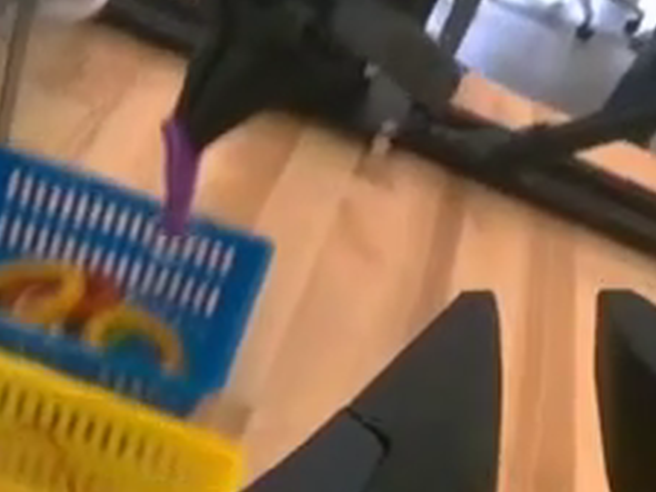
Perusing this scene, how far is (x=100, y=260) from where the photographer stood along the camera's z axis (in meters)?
0.512

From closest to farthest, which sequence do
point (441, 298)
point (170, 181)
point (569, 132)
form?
point (170, 181) < point (441, 298) < point (569, 132)

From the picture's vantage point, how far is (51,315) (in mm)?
463

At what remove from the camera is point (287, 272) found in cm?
57.9

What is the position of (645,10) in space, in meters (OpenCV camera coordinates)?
(1.233, -0.917, 3.484)

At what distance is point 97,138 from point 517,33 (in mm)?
2828

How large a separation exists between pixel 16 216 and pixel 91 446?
0.155m

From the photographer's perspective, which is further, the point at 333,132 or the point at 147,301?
the point at 333,132

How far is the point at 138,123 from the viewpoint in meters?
0.646

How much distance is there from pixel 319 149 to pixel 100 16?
198 millimetres

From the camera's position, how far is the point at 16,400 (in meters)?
0.397

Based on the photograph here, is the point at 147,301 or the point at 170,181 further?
the point at 147,301

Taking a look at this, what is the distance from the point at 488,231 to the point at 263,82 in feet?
0.996

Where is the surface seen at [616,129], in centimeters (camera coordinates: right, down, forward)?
(21.7, -8.7, 68.3)

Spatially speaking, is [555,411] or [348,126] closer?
[555,411]

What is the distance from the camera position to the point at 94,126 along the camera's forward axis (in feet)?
2.060

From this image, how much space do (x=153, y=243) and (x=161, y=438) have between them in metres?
0.138

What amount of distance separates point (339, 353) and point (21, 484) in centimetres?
18.5

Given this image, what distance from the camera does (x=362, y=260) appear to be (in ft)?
2.008

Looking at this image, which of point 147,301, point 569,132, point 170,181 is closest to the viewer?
point 170,181

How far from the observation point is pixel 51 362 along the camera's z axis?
0.412 metres

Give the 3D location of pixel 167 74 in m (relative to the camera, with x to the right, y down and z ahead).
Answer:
(-0.115, -0.127, 0.706)

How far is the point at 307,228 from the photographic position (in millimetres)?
619
